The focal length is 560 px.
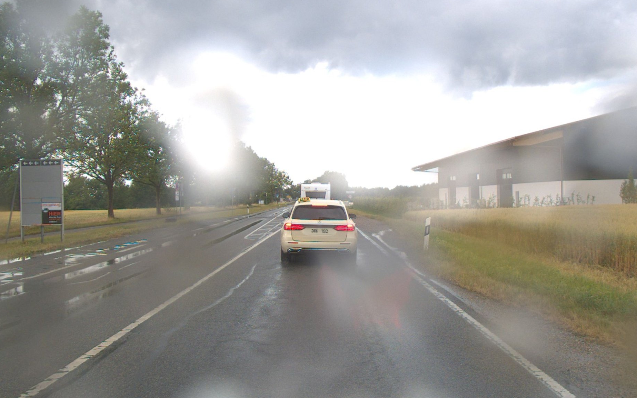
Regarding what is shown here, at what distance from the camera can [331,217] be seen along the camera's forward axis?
12.6m

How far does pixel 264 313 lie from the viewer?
292 inches

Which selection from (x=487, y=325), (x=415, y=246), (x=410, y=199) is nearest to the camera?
(x=487, y=325)

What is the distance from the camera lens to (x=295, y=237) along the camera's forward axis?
12.5 metres

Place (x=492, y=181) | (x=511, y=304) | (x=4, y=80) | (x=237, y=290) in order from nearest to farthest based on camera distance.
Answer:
(x=511, y=304) < (x=237, y=290) < (x=4, y=80) < (x=492, y=181)

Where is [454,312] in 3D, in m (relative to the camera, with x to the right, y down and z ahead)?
(1.81, 1.44, 7.38)

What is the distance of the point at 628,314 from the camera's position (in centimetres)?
698

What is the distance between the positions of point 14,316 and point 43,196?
17183 millimetres

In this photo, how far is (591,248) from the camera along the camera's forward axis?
1453 cm

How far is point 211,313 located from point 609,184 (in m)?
55.3

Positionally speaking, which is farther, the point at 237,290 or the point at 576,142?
the point at 576,142

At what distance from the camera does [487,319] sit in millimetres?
6935

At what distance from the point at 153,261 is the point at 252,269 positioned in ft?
10.7

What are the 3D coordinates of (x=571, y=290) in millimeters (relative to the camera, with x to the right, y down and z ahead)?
(3759, 1293, 8209)

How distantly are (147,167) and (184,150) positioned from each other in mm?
12997

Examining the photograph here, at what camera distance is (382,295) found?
343 inches

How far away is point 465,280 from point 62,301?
6.72 meters

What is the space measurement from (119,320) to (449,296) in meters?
4.80

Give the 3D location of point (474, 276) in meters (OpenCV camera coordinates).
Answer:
(2.81, 1.33, 9.99)

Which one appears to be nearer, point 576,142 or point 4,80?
point 4,80

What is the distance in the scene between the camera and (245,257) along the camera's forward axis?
46.5 ft

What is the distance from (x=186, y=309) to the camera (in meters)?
7.63
